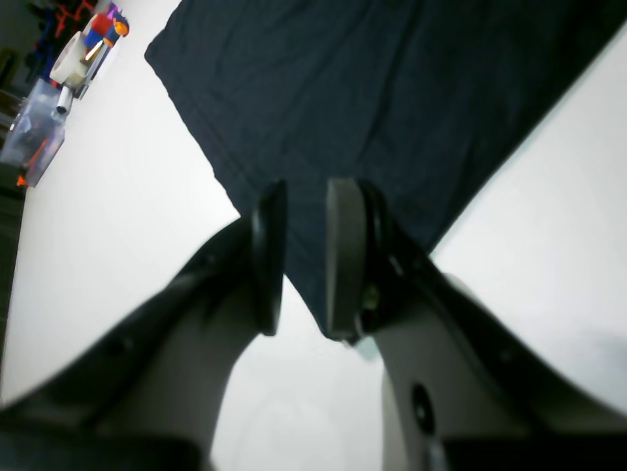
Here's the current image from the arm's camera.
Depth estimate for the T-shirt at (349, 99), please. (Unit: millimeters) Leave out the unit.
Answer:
202
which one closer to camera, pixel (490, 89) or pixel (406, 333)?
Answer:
pixel (406, 333)
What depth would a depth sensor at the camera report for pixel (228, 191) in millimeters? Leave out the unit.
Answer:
258
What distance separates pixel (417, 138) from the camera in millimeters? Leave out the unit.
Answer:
165
